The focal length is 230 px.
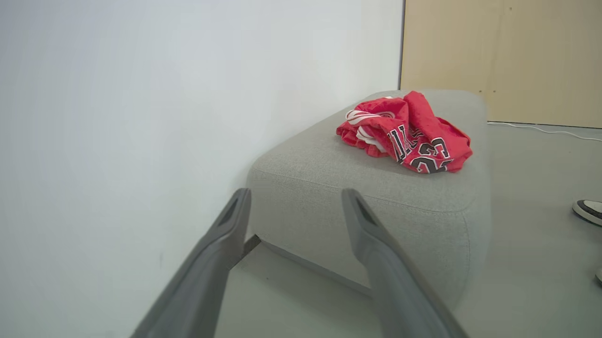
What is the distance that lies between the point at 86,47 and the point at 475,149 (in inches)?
29.92

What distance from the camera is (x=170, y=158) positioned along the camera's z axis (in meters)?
0.492

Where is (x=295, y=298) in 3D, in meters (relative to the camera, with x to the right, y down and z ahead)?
(-0.013, 0.354, 0.584)

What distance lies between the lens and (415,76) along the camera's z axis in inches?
66.88

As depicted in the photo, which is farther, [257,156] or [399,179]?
[257,156]

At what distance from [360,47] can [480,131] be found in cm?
75.6

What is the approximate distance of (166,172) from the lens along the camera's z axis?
490 millimetres

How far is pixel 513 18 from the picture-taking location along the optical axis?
4.162ft

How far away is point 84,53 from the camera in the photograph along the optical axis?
348 mm

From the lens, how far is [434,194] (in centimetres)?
38.3

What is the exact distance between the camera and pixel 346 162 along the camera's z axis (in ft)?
1.618

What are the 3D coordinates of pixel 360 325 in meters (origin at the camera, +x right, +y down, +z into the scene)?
(0.137, 0.373, 0.508)

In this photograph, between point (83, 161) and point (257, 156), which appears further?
point (257, 156)

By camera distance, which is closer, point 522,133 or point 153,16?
point 153,16

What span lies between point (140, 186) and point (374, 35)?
1.345 metres

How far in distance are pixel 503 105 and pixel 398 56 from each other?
2.537ft

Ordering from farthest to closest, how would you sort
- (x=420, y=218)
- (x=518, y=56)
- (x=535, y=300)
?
(x=518, y=56) > (x=535, y=300) > (x=420, y=218)

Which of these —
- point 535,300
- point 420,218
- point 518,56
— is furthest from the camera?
point 518,56

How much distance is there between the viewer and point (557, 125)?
1.347 meters

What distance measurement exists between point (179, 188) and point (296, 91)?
1.607 feet

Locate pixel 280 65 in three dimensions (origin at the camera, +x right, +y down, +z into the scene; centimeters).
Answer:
(-6.2, -29.7, 71.2)

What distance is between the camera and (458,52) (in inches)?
58.87

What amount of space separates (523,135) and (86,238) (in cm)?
196.7
